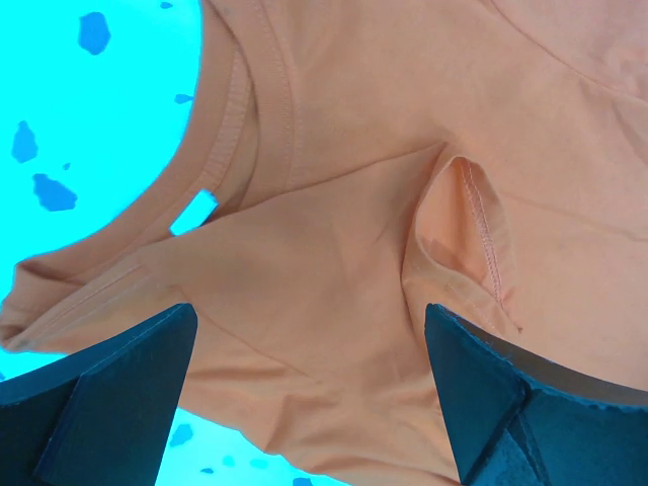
Is the gripper currently to the right of the orange cloth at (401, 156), so that it must move left? -> No
What's the approach distance from the fingertips to the orange cloth? -> Around 10.2 cm
